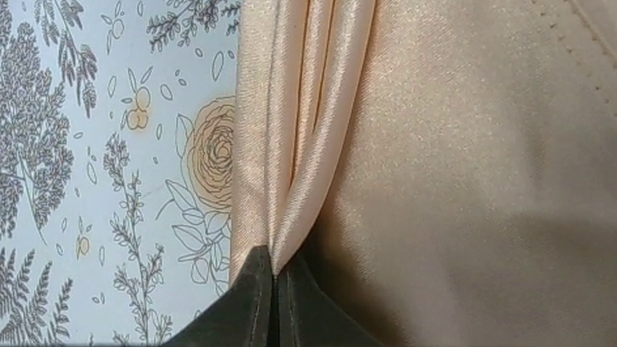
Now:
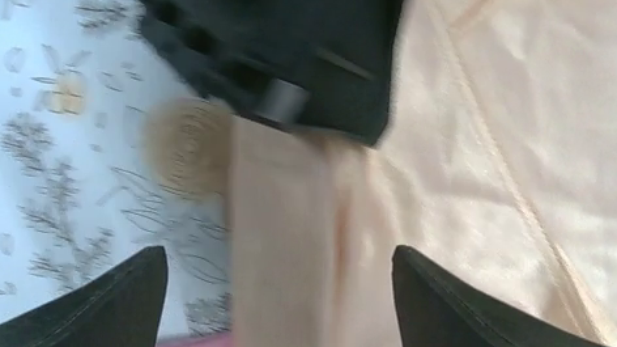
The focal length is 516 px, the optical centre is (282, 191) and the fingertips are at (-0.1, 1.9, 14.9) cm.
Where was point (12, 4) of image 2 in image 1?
[112, 39]
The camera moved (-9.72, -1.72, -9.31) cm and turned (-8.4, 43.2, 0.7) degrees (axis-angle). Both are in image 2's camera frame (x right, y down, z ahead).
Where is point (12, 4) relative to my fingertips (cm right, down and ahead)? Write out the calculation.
In image 1: (112, 39)
Lens distortion: small
Without the rotation = (112, 39) rotated by (8.4, -43.2, -0.7) degrees = (-752, -262)
Disparity in x = -752 - 12 = -764 px
Pixels from centre = -752 - 282 = -1034 px
Depth = (focal length · move right - pixels from centre · move ahead) / disparity = (516 · (-9.72) - (-1034) · (-9.31)) / (-764) = (-5015.52 - 9626.54) / (-764) = -14642.06 / (-764) = 19.2 cm
Right of the camera ≈ -10.3 cm
Down from the camera ≈ -7.0 cm
From the fingertips = (right, down, depth) - fingertips = (-10.3, -7.0, 19.2) - (-0.1, 1.9, 14.9) = (-10.2, -8.9, 4.3) cm
Would the fingertips close on that exact spot? no
